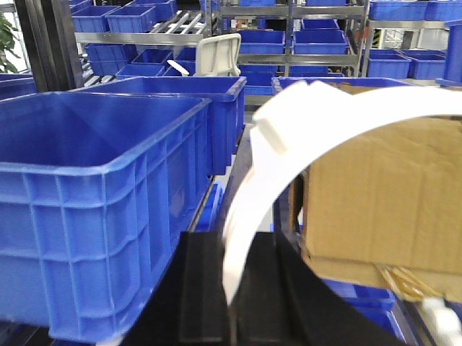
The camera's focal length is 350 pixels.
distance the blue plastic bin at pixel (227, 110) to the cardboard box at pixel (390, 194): 0.401 meters.
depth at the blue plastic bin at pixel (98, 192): 0.274 meters.
